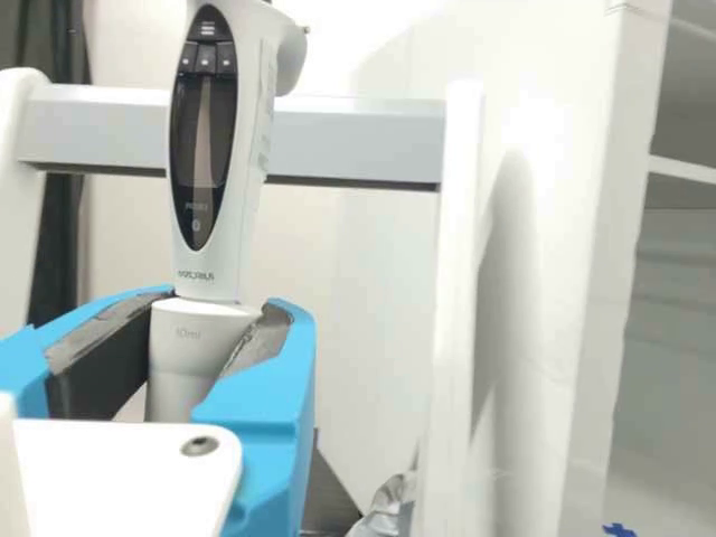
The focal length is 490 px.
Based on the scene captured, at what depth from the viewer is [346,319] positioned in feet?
1.701

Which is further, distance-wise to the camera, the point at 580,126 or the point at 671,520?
the point at 671,520

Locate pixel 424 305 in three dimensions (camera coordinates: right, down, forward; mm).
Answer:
(47, 28, 365)

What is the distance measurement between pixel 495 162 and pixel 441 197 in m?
0.068

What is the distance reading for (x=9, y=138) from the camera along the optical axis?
0.286 meters

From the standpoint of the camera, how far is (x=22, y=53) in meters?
0.982

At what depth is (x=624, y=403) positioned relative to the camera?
54.2 cm

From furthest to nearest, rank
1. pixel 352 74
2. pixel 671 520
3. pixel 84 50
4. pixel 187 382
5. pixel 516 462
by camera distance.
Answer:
pixel 84 50 > pixel 352 74 > pixel 671 520 > pixel 516 462 > pixel 187 382

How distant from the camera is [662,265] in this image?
0.505 metres

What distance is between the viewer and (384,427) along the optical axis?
1.378 ft

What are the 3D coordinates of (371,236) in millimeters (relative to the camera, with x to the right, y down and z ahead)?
(9, -30, 462)

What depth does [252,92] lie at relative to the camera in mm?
113

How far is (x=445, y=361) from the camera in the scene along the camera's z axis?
0.245 m

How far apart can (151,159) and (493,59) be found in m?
0.219

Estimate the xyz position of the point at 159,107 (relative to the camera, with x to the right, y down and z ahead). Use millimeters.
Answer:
(-117, -93, 285)

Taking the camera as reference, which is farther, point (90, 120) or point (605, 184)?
point (90, 120)

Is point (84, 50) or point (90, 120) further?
point (84, 50)

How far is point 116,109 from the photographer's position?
28.7 centimetres

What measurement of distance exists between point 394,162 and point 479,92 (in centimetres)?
6.0

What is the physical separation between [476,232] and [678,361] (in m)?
0.366

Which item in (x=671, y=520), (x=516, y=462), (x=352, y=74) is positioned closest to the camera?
(x=516, y=462)

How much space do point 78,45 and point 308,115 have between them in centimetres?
104.8

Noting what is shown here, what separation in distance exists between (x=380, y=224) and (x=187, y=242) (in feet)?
1.091
